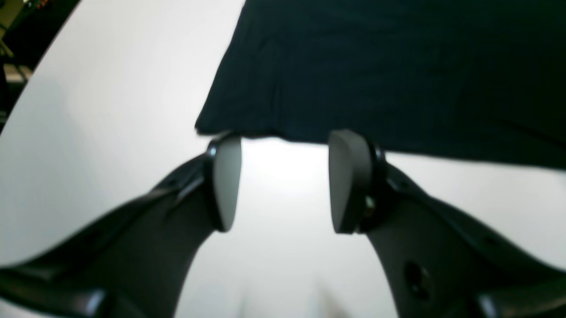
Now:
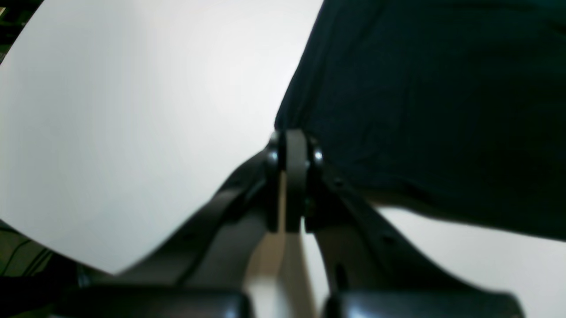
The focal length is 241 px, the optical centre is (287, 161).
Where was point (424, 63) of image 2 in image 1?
[276, 126]
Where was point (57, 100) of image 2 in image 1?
[20, 202]
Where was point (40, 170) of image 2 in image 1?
[12, 257]
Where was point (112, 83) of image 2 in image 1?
[61, 181]
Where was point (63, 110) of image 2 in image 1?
[25, 209]
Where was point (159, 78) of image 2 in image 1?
[95, 171]
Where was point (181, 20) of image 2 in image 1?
[109, 125]
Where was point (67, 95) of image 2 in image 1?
[27, 196]
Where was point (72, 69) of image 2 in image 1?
[29, 176]
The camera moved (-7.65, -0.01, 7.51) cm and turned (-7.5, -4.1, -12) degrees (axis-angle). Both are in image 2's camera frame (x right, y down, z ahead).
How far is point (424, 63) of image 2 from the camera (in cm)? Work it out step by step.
Same point in image 1: (276, 126)
Lens distortion: small
Corrected for the turn = (276, 126) rotated by (7.5, 4.1, 12) degrees = (304, 93)
Parallax in x = 304 - 424 = -120 px
Pixels from centre = 304 - 287 = 17 px
Depth = (focal length * move right - pixels from centre * move ahead) / parallax = (241 * (-7.65) - 17 * 7.51) / (-120) = (-1843.65 - 127.67) / (-120) = -1971.32 / (-120) = 16.4 cm
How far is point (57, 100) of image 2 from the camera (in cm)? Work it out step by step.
Same point in image 1: (20, 202)
Lens distortion: too large to triangulate
Estimated depth ~ 17.5 cm
